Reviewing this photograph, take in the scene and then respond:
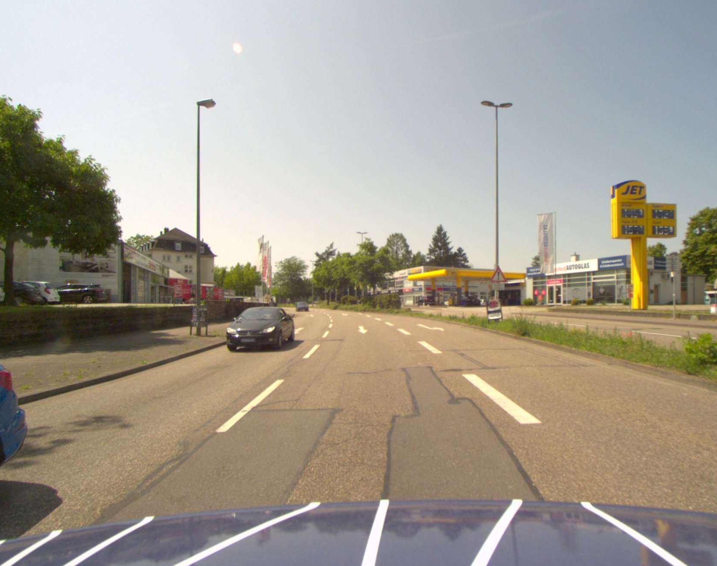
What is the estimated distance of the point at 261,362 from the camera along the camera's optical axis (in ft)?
36.0

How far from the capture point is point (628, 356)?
8.40 meters

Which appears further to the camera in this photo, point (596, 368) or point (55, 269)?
point (55, 269)

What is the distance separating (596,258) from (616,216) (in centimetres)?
1659

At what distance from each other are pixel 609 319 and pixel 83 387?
2393 cm

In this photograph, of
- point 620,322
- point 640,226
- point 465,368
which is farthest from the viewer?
point 640,226

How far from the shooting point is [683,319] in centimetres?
1892

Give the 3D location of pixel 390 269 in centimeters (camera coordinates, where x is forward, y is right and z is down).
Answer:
(4838, 415, -160)

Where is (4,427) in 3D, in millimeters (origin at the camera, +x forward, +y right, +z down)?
(3310, -2839, 1174)

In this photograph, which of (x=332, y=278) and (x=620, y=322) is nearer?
(x=620, y=322)

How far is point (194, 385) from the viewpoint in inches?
322

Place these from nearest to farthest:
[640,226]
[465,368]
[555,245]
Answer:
1. [465,368]
2. [640,226]
3. [555,245]

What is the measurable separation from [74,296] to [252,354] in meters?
25.5

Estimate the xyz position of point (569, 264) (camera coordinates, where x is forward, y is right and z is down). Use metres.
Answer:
(40.67, 22.68, -1.93)

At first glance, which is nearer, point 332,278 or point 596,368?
point 596,368

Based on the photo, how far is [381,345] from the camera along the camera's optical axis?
45.7 feet

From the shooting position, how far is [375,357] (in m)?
11.1

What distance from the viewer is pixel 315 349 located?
1316 centimetres

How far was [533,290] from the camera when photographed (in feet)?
150

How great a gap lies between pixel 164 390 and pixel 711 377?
32.6 ft

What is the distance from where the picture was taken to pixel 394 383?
7.64 metres

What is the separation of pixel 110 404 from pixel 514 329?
11869 millimetres

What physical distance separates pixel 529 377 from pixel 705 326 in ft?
46.9
